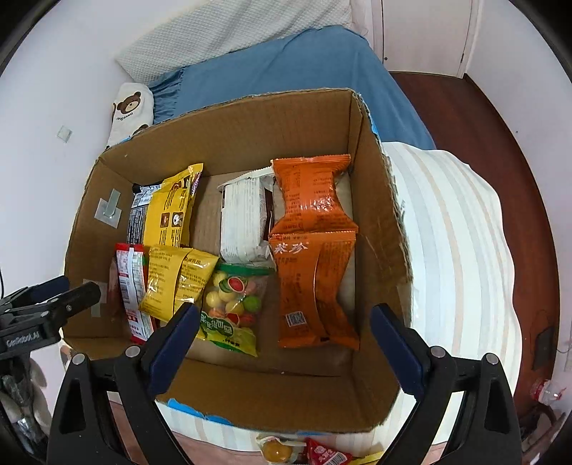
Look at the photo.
**Question:** Work out how far the spot at pixel (282,250) is from the white pack at pixel (243,222). I need it in mm. Return JSON.
**Answer:** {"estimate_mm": 46}

**Question:** Give the pixel coordinates of an open cardboard box. Return JSON.
**Answer:** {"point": [250, 118]}

**Question:** Compute the depth of the spot at pixel (169,245) in camera coordinates. I need it in mm. Return JSON.
**Answer:** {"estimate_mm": 205}

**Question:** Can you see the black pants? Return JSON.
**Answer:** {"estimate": false}

